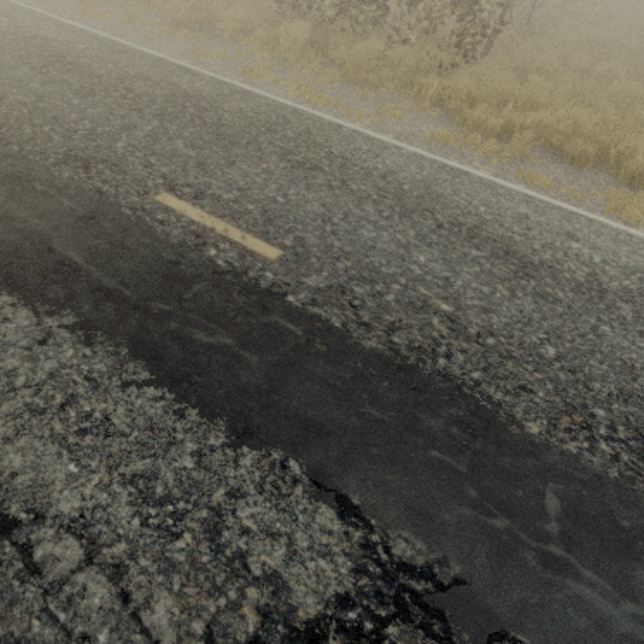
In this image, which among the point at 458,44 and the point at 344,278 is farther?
the point at 458,44

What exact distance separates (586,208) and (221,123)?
16.2 feet

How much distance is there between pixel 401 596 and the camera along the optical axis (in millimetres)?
3156

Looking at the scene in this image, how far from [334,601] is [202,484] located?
37.5 inches

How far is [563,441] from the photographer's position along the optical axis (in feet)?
13.6

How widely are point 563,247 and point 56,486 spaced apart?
215 inches

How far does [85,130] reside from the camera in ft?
20.4

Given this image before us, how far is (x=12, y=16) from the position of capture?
9127 millimetres

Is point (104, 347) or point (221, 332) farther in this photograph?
point (221, 332)

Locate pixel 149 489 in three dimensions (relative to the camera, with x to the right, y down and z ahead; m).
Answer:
(-1.03, 0.97, 3.27)

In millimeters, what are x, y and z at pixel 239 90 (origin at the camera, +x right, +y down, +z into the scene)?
(-1319, -3648, 8262)

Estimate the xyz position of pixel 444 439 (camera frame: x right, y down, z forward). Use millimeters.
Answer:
(795, 766, 3942)

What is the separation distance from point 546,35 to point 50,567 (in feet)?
54.5

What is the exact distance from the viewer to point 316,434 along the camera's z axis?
12.3 ft

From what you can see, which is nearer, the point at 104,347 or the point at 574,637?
the point at 574,637

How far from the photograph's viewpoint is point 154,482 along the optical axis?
3305mm

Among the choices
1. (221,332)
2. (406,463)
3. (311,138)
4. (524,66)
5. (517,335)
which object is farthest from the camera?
(524,66)

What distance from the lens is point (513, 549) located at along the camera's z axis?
3.47 metres

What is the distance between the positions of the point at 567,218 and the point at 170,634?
6144mm

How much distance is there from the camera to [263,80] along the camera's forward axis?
9.27 metres

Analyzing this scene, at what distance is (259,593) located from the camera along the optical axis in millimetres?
3014

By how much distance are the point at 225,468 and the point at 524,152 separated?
22.7 feet

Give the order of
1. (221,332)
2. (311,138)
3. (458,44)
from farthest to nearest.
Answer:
(458,44) → (311,138) → (221,332)
